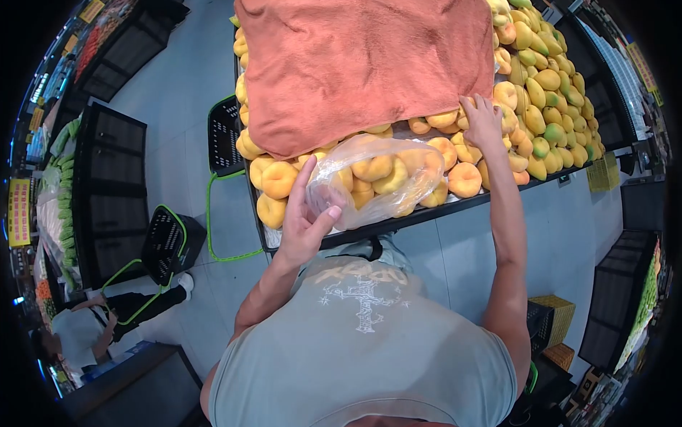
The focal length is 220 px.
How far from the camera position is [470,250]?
136.0 centimetres

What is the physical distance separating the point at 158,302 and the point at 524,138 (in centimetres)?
249.9

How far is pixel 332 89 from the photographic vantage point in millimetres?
369

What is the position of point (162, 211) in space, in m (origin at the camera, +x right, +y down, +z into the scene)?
(-1.232, -0.019, 1.158)

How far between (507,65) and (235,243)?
1859 millimetres

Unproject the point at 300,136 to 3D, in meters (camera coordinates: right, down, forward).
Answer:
(-0.075, -0.141, 0.381)

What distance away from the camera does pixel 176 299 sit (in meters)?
1.43

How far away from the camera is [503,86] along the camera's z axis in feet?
1.26

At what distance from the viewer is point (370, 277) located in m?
0.33

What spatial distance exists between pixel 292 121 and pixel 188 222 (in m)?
1.46

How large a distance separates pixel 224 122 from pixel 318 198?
1.29m

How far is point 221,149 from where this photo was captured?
1171mm

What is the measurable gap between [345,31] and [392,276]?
1.506ft

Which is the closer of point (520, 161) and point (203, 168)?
point (520, 161)

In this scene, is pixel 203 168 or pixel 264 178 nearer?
pixel 264 178

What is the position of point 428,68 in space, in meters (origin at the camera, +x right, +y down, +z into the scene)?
(0.177, -0.294, 0.353)

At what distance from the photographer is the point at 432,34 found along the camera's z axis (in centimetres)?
29.6

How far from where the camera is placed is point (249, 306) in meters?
0.34

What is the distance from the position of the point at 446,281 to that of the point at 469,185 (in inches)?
45.34

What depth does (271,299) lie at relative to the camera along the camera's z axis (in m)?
0.33
